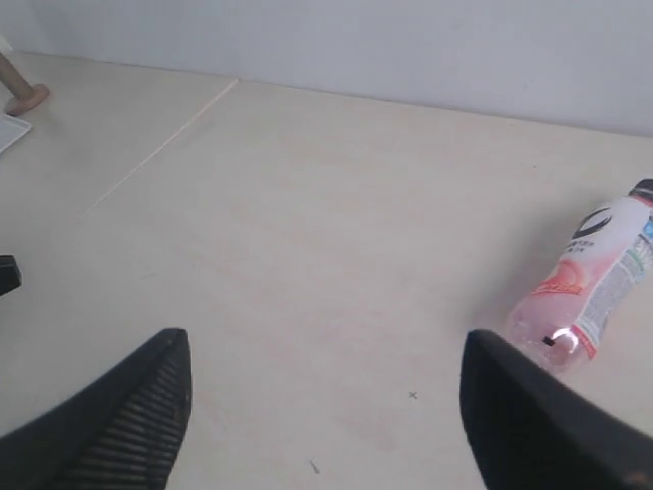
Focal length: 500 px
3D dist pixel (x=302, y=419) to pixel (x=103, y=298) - 387 millimeters
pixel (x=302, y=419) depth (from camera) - 489 millimeters
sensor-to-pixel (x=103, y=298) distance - 725 millimeters
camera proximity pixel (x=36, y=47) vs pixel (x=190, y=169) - pixel (x=190, y=169)
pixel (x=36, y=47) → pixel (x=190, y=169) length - 1299 millimeters
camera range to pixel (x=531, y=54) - 590 millimeters
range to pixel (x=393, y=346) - 507 millimeters
